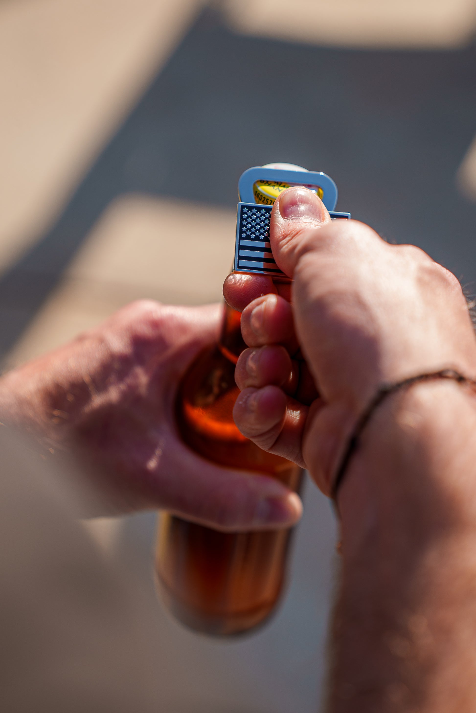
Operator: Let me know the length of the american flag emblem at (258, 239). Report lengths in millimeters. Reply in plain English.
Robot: around 37 mm
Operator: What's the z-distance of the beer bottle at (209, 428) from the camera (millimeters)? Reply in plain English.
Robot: The beer bottle at (209, 428) sits about 319 mm away.
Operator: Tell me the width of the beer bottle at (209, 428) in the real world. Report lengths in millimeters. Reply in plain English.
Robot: Just about 58 mm.
